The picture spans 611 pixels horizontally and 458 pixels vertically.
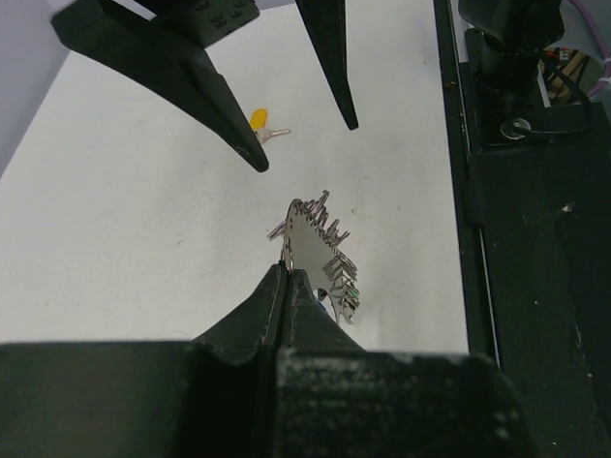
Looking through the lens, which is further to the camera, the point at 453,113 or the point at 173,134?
the point at 173,134

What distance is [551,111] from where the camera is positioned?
1.379 ft

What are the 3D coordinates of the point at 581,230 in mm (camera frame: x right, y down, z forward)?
(260, 2, 357)

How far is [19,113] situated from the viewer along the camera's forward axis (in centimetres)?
66.9

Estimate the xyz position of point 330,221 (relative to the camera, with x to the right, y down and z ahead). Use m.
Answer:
(0.028, -0.009, 0.431)

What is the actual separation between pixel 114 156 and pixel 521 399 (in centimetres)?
59.5

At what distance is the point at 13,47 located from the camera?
662mm

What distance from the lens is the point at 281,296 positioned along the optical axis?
11.0cm

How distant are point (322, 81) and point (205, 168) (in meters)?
0.206

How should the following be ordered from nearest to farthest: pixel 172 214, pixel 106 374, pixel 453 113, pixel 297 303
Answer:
pixel 106 374, pixel 297 303, pixel 453 113, pixel 172 214

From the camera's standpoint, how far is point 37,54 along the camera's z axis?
0.705 metres

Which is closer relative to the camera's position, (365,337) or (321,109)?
(365,337)

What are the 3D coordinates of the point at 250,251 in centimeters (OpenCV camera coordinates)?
(-6.4, 2.6, 43.8)

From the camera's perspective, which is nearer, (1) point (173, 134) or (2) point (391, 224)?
(2) point (391, 224)

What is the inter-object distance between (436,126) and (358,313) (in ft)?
0.807

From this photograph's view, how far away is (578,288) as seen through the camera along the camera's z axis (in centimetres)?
33.5

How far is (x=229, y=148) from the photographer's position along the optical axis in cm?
52.4

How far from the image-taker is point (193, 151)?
21.22 inches

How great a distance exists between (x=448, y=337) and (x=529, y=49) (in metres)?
0.286

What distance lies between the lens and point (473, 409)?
3.0 centimetres

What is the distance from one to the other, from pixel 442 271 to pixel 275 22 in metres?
0.503

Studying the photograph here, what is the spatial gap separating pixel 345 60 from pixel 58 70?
31.37 inches

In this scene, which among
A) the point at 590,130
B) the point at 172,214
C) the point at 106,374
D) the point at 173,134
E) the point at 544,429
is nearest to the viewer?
the point at 106,374
